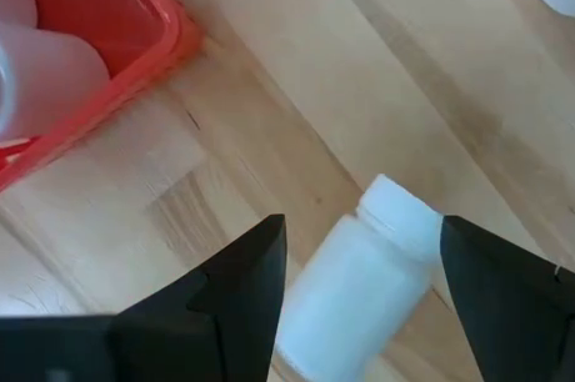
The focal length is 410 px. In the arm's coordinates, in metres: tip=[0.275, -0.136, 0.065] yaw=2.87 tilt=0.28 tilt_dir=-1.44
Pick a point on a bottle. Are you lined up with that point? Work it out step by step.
Bottle: at (13, 75)
Spot straight below the gripper: (370, 191)
Offset right in the image ≈ -0.114 m
Offset up in the image ≈ 0.046 m
Image right, in the arm's axes = (cos(yaw), sin(yaw)) = (cos(2.87), sin(2.87)) = (-0.963, 0.268)
Image up, in the arm's axes = (-sin(yaw), cos(yaw)) = (-0.268, -0.963)
Move = offset right · image right + offset up · image up = -0.114 · (-0.963, 0.268) + 0.046 · (-0.268, -0.963) = (0.097, -0.075) m
Goal = tip + move = (0.275, -0.136) + (0.097, -0.075) = (0.372, -0.211) m
Length of the move = √(0.097² + (-0.075)²) = 0.123 m
Lined up (within 0.02 m)? 0.123 ≥ 0.02, so no
